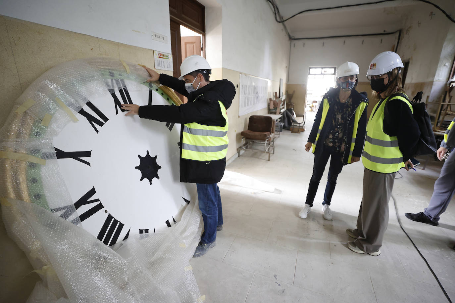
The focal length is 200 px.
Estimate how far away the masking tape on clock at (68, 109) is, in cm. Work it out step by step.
Endpoints: (56, 97), (76, 122)
Real size ≈ 16.2 cm
Size in the image = √((76 - 56)² + (122 - 97)²) = 32 px
Depth = focal length × real size / size in the image = 200 × 16.2 / 32 = 101.2 cm
